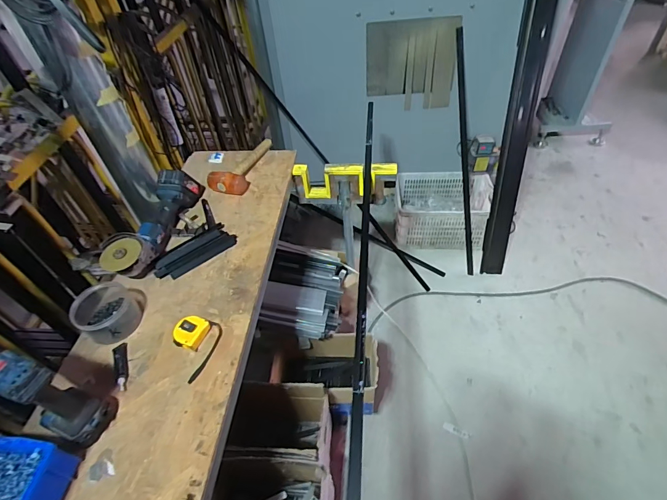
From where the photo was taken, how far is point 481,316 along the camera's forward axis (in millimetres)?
1823

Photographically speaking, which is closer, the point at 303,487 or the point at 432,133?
the point at 303,487

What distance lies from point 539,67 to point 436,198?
2.760 ft

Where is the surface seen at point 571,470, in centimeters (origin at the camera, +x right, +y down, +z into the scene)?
(86.7, 80.5, 137.0)

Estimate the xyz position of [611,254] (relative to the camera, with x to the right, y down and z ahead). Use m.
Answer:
(1.493, 0.025, 2.016)

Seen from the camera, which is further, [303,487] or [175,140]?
[175,140]

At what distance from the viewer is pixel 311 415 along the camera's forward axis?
1.183 metres

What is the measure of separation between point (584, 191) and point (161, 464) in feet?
8.755

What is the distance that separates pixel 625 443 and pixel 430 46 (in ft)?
5.926

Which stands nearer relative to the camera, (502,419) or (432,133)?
(502,419)

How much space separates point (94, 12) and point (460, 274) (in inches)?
72.79

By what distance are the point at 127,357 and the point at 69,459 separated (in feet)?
0.631

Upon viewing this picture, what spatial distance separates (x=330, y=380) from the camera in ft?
4.840

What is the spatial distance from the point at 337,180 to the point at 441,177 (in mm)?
1170

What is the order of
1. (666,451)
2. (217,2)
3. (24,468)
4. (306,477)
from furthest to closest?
(217,2), (666,451), (306,477), (24,468)

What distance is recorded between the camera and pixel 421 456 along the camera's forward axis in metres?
1.433

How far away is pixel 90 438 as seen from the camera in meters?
0.674

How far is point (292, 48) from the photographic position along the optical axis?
1.798 m

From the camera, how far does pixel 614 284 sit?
188.6 centimetres

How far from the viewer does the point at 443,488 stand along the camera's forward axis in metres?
1.361

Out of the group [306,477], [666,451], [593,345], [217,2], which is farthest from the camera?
[217,2]

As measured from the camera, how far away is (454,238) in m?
2.104

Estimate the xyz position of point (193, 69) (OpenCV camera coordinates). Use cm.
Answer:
(-68.3, -87.9, 182.9)
